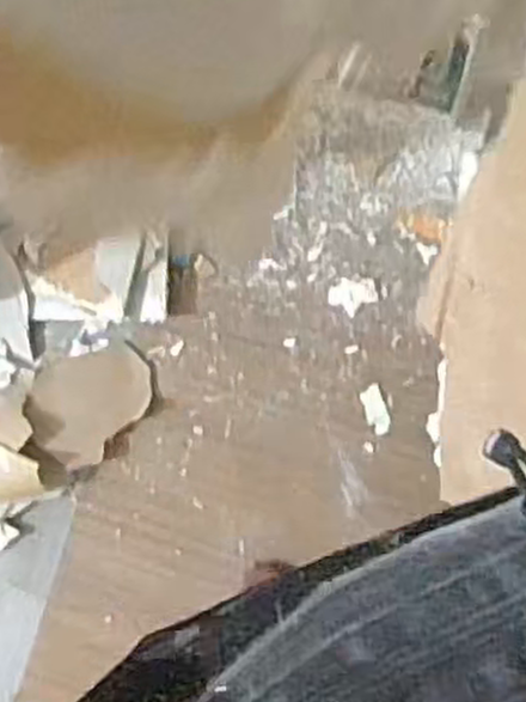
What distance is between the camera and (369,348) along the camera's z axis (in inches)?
57.47

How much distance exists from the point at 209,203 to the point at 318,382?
1.051 ft

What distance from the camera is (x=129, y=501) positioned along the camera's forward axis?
1.478 m

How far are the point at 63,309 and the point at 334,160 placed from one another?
476 mm

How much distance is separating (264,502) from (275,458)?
7.2 centimetres

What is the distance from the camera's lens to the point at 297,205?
1.477m

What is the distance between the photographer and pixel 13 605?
1.483 meters

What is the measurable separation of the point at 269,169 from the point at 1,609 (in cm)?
81.4

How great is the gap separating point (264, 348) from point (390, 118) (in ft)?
1.259

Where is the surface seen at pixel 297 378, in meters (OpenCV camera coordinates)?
(0.052, 0.044, 1.486)

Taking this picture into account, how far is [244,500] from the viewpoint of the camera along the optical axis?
1490 mm

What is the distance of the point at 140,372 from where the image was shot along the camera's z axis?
146.5 cm

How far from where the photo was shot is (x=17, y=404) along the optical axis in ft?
4.792

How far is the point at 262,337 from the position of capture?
1487mm

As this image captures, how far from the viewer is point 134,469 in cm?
147.6

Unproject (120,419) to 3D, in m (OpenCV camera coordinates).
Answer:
(-0.223, 0.107, 1.462)

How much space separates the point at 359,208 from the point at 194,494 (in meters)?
0.505

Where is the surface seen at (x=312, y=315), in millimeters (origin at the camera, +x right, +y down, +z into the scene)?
(75, -53, 1477)
